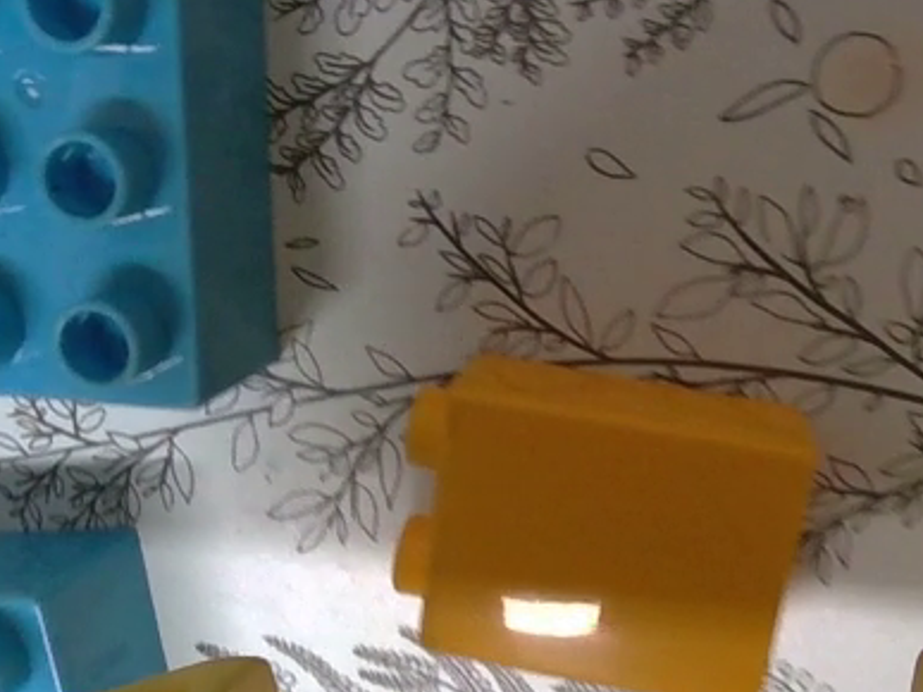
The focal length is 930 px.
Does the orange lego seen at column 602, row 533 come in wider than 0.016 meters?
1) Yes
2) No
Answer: 1
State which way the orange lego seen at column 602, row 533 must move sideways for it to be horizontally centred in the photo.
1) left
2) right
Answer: 1
